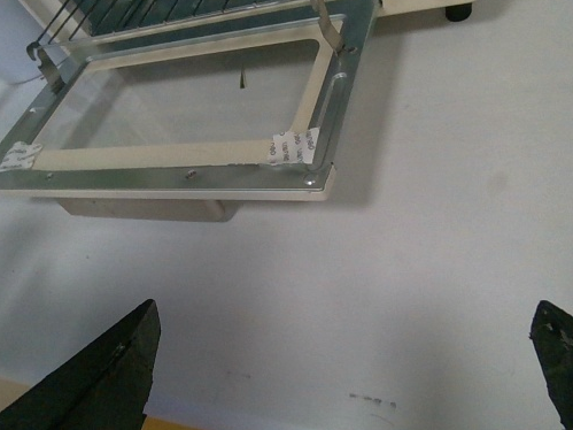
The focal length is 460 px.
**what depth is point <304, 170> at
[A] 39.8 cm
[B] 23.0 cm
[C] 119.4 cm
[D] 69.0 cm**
B

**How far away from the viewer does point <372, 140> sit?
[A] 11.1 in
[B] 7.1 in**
A

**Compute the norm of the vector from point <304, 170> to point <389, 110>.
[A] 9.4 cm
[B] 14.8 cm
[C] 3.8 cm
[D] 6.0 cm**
A

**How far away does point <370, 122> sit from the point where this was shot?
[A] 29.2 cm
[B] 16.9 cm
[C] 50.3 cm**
A

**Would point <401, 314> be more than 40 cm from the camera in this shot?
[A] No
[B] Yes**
A

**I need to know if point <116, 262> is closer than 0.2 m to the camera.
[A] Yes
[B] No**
B

